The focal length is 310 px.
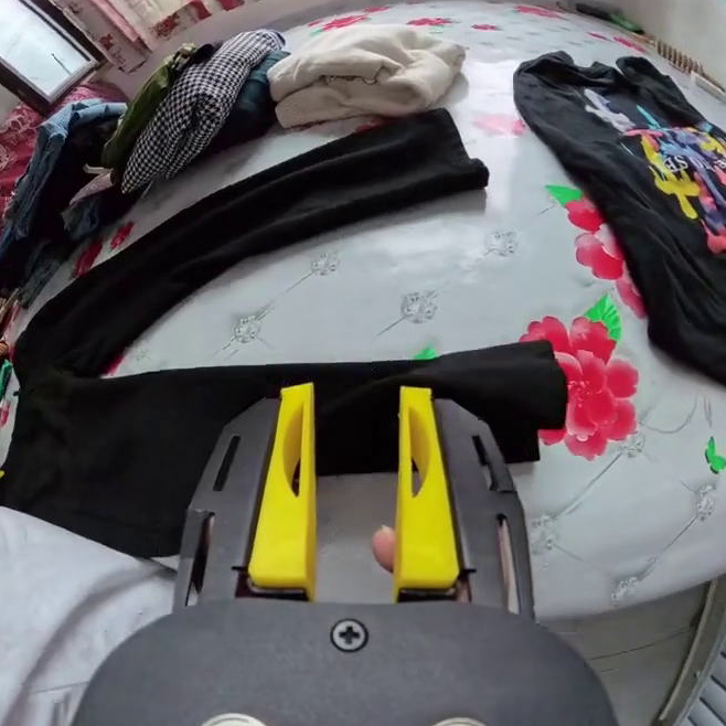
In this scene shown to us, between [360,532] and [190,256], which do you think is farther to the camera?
[190,256]

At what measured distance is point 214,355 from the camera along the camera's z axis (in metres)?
0.371

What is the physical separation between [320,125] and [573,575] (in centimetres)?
76.2

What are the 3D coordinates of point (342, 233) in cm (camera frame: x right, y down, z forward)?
(-2.5, -16.8, 38.7)

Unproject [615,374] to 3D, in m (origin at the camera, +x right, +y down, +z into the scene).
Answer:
(0.254, 0.005, 0.255)

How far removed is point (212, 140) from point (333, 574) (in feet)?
2.496

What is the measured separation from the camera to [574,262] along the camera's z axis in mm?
304

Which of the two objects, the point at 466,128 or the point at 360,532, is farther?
the point at 466,128

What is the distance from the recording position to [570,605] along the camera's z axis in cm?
18.9

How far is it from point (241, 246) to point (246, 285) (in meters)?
0.057

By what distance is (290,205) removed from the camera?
1.327 feet

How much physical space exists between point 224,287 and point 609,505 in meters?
0.519

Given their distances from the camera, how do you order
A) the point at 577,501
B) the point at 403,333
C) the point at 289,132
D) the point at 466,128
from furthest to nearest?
1. the point at 289,132
2. the point at 466,128
3. the point at 403,333
4. the point at 577,501

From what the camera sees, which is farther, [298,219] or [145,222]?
[145,222]

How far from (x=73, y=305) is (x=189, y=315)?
37.0cm

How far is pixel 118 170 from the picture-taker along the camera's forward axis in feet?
1.604

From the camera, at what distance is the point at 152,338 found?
41.8 cm

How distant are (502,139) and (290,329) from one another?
1.431ft

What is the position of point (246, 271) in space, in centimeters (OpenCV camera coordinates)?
(-15.9, -12.9, 40.5)

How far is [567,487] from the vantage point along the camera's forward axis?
0.232m

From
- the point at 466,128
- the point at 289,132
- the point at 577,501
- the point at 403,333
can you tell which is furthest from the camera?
the point at 289,132

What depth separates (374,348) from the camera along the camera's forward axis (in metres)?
0.323

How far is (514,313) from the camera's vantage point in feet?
0.988
